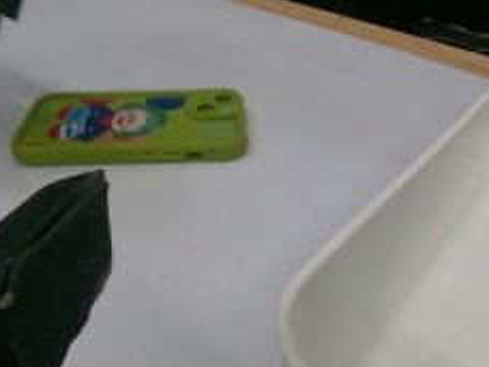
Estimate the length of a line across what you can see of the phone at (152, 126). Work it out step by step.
True size ≈ 14.9 cm
Edges: (17, 130), (245, 124)
Size in pixels = √((245 - 17)² + (130 - 124)²) = 228 px
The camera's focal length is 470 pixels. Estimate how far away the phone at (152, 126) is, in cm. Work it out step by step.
Depth = focal length · true size / size in pixels = 470 · 14.9 / 228 = 30.7 cm
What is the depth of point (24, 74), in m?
0.396
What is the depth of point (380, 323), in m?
0.198
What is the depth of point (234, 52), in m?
0.437
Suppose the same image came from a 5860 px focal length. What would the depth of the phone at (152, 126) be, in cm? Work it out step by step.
Depth = focal length · true size / size in pixels = 5860 · 14.9 / 228 = 383.0 cm
